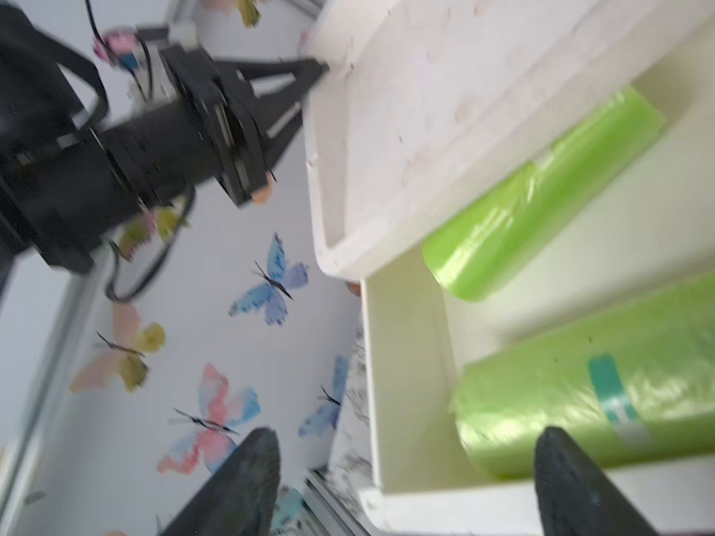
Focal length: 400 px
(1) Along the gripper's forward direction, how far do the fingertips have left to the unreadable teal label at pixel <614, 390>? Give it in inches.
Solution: 1.4 in
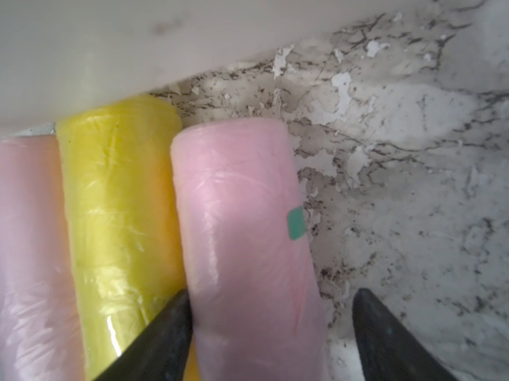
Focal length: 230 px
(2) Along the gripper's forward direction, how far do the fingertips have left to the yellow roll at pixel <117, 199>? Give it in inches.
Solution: 0.6 in
